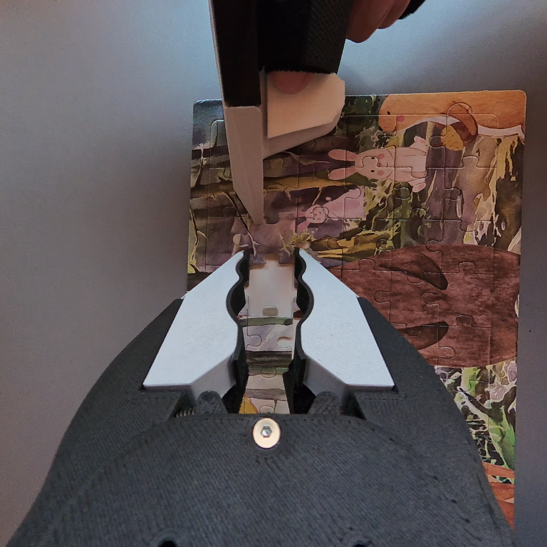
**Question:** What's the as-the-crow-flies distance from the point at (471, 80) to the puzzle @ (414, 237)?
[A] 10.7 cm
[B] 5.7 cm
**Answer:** A

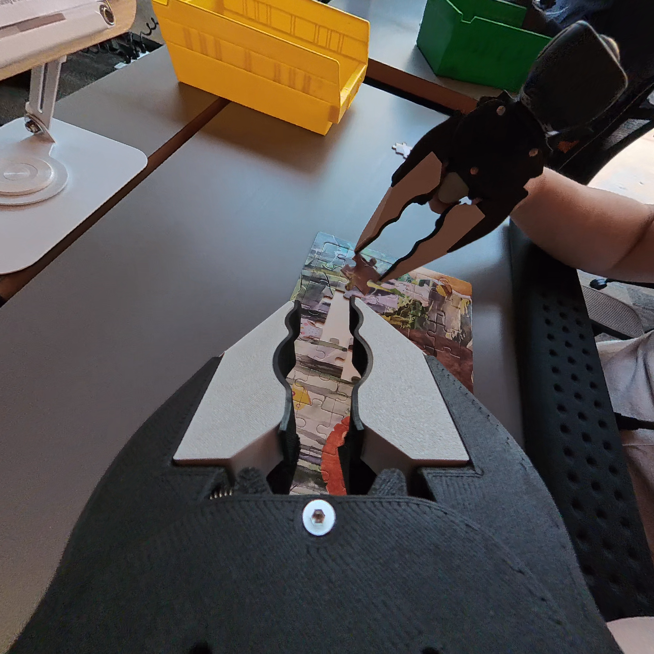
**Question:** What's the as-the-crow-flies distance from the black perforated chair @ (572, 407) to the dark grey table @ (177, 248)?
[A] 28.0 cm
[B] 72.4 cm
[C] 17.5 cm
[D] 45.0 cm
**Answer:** D

